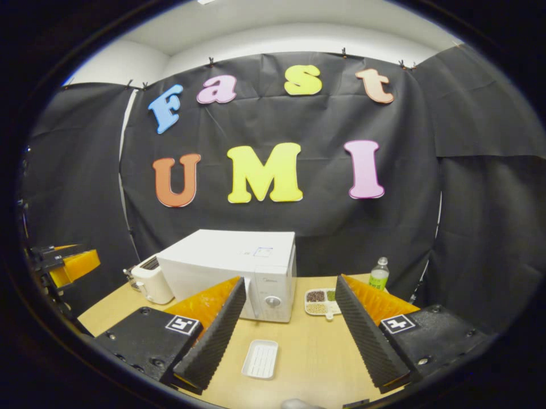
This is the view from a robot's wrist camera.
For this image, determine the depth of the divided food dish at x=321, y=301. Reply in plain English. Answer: Close to 0.531 m.
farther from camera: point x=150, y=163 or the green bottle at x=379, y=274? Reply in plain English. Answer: Point x=150, y=163, it's more distant.
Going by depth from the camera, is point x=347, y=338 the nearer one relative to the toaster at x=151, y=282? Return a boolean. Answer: true
